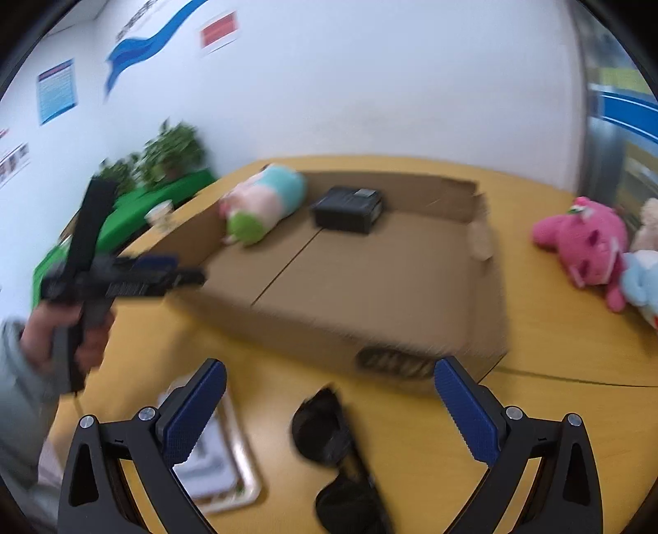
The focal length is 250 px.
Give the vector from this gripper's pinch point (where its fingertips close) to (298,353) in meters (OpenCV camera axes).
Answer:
(-0.029, 0.027, 0.099)

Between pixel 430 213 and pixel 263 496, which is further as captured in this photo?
pixel 430 213

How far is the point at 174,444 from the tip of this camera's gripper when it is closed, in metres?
0.088

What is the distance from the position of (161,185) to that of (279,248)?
1187 mm

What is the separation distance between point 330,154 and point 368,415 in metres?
0.938

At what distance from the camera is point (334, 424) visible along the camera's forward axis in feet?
0.551

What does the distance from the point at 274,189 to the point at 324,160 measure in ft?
1.710

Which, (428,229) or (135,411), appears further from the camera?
(428,229)

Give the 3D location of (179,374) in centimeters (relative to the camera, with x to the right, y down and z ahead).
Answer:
(-17.1, 10.2, 24.1)

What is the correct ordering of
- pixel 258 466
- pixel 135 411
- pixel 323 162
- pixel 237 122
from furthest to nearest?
pixel 237 122 > pixel 323 162 > pixel 135 411 > pixel 258 466

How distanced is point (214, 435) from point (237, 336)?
120mm

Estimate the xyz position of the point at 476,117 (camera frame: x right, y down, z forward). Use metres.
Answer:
(0.474, -0.541, 0.575)

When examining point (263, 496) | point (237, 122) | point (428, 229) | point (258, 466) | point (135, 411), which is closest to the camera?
point (263, 496)

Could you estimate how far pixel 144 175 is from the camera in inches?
39.09

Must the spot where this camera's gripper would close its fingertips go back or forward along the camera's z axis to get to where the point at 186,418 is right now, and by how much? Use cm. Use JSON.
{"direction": "back", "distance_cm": 6.1}

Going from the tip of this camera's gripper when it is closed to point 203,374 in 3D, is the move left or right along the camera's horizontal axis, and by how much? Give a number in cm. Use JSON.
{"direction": "left", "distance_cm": 5.1}

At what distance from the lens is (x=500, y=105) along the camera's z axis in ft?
1.654

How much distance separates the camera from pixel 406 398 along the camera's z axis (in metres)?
0.198

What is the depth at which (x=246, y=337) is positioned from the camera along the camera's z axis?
0.858 ft

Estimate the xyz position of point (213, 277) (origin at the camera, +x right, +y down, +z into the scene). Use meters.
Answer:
(-0.177, -0.012, 0.365)

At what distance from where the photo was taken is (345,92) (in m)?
0.699

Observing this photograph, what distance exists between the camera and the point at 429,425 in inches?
6.90

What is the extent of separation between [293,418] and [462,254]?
1.004 ft

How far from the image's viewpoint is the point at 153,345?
0.910ft

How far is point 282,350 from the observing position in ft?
0.785

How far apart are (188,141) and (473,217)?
49.30 inches

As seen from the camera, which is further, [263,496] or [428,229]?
[428,229]
